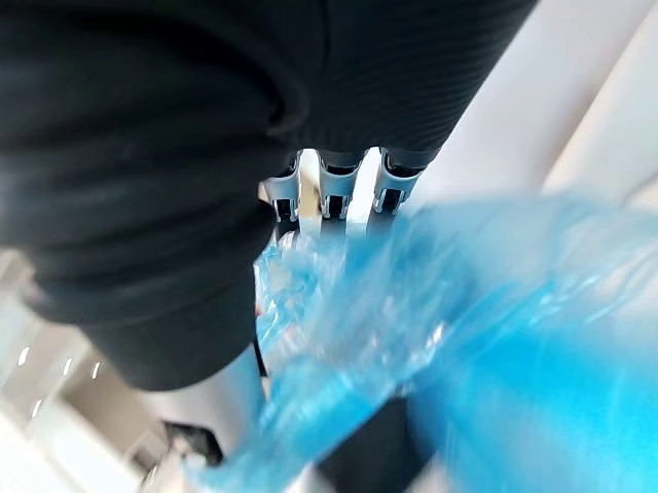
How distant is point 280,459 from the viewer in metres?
0.080

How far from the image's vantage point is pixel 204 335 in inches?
2.51

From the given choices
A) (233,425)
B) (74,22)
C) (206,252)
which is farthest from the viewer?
(233,425)

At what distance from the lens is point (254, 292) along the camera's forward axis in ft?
0.237

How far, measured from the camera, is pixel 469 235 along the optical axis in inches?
4.31

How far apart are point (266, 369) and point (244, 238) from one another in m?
0.056

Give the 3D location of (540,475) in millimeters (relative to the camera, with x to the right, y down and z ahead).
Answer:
(49, 47, 68)

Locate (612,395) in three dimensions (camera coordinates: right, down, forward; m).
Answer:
(0.073, 0.034, 0.076)

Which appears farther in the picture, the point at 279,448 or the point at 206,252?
the point at 279,448

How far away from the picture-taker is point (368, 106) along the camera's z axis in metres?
0.065

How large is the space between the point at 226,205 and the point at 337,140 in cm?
3.2

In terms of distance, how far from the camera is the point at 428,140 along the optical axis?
8.0 cm

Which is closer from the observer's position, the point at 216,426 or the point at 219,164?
the point at 219,164

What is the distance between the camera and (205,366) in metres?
0.068

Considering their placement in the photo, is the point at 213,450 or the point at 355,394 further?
the point at 355,394

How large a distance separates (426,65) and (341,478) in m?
0.100

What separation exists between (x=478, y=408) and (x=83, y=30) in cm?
10.2

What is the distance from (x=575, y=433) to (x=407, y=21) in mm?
94

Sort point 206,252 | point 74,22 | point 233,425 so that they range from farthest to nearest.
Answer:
point 233,425 → point 206,252 → point 74,22

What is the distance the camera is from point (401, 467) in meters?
0.095

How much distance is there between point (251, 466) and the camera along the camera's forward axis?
0.078 metres

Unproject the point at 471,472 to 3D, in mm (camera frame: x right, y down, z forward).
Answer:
(35, 49, 71)
